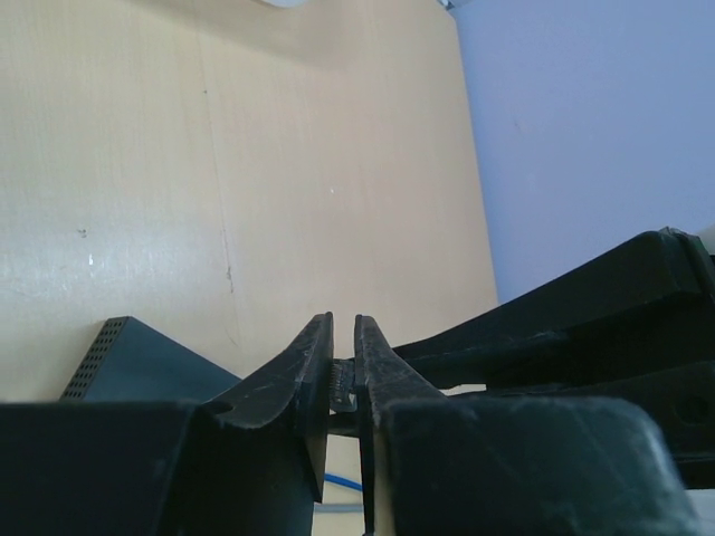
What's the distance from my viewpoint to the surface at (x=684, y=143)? About 25.8 inches from the camera.
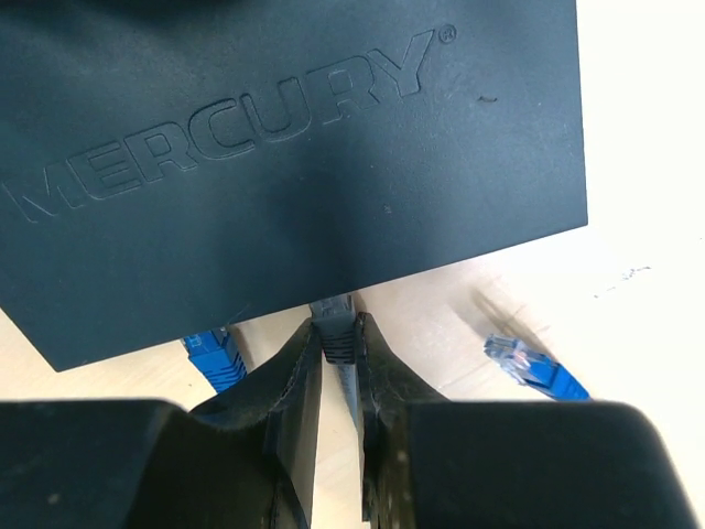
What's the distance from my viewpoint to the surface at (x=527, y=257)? About 5.6 inches from the camera.
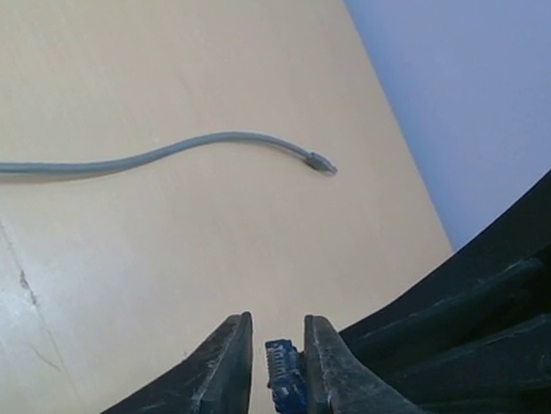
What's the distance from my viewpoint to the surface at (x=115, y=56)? About 17.0 inches from the camera.
